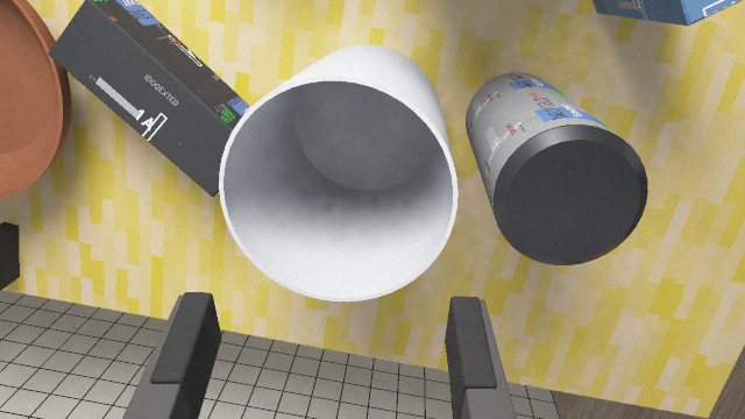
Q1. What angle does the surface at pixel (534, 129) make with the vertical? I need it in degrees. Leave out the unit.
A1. 1

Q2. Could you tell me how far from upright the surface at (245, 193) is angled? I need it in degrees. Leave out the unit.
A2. 0

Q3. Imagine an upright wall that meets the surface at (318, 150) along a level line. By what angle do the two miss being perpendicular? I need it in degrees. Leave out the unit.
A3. 0

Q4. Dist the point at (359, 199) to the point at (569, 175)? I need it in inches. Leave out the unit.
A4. 6

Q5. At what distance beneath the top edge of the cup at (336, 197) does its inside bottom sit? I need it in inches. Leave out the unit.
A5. 5

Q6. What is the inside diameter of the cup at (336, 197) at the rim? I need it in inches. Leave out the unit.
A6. 3

